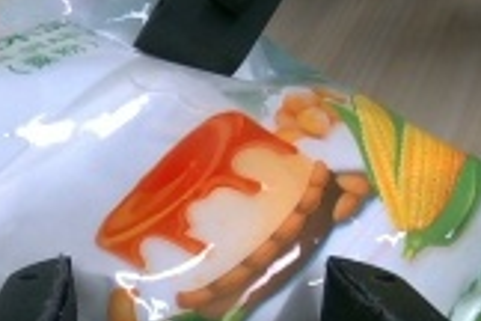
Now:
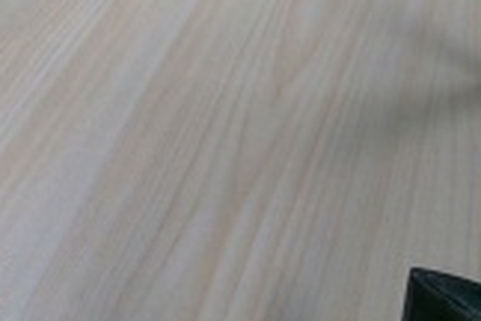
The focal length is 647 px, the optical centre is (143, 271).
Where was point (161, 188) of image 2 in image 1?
out of view
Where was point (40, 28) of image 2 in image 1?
hidden
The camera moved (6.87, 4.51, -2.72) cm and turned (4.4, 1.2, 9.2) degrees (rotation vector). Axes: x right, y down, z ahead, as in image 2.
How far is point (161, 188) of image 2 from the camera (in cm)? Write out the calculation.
In image 1: out of view, so can't triangulate
Estimated depth: about 18.0 cm
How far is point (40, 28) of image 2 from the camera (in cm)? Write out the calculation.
In image 1: hidden, so can't triangulate
Estimated depth: about 21.9 cm
